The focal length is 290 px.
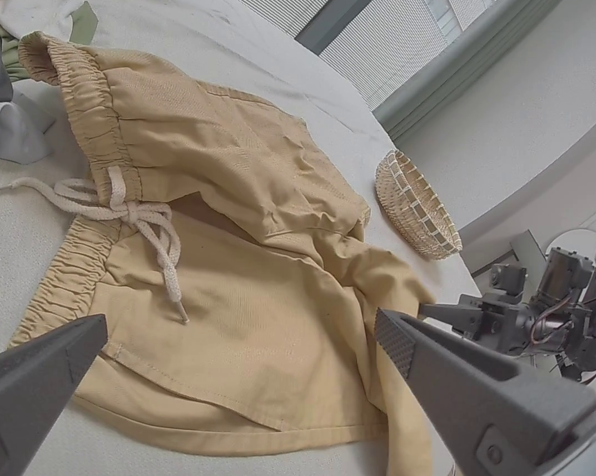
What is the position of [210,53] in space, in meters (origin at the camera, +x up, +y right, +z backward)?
(0.301, -0.135, -0.392)

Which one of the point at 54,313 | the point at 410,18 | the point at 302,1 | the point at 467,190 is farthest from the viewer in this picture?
the point at 467,190

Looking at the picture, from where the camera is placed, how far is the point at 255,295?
0.786 feet

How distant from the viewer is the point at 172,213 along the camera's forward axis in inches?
7.71

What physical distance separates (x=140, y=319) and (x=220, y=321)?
63 mm

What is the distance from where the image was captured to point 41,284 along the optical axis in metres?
0.113

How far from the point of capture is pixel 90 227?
0.488ft

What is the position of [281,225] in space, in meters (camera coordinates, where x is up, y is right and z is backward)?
(0.011, -0.014, -0.259)

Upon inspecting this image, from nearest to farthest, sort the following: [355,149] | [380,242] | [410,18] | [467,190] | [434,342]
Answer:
[434,342] → [380,242] → [355,149] → [410,18] → [467,190]

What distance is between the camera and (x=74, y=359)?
6.7 cm

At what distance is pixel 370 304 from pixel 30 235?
0.990 feet

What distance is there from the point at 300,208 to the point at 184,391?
0.612 feet

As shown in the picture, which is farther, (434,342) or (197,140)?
(197,140)

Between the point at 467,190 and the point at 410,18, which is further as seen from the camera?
the point at 467,190

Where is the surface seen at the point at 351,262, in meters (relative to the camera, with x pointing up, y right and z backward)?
(-0.026, 0.056, -0.314)

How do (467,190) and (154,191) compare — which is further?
(467,190)

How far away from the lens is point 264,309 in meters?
0.244

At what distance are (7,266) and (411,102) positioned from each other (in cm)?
200.8

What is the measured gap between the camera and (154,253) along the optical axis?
17.5cm

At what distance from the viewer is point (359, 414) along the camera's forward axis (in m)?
0.270

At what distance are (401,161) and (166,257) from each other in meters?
0.667

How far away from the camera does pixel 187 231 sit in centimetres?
20.4

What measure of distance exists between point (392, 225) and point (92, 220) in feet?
1.768
